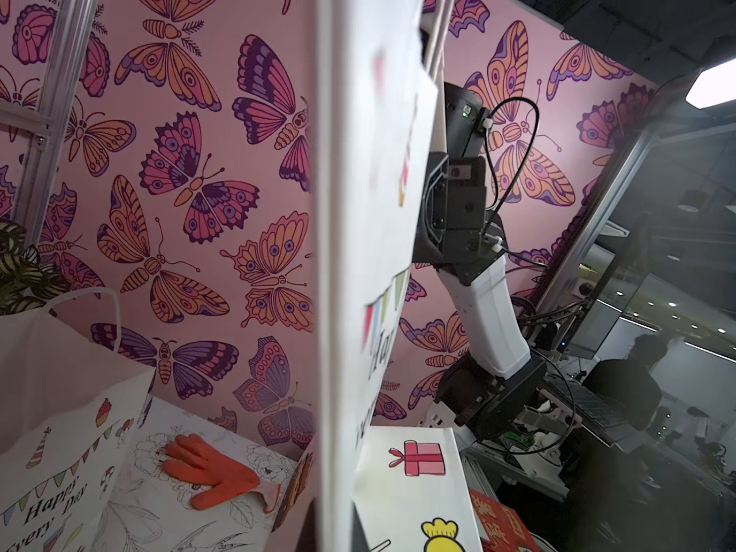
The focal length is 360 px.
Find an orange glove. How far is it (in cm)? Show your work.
Position in the image: (202, 466)
Opposite edges: (180, 435), (231, 498)
Size in the image = sqrt((231 - 180)^2 + (498 - 435)^2) = 81 px
Actual size ≈ 14.3 cm
Depth = focal length * actual size / size in the image = 360 * 14.3 / 81 = 63.6 cm
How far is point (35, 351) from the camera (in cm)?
37.6
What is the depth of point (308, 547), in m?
0.072
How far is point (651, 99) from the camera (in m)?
0.619
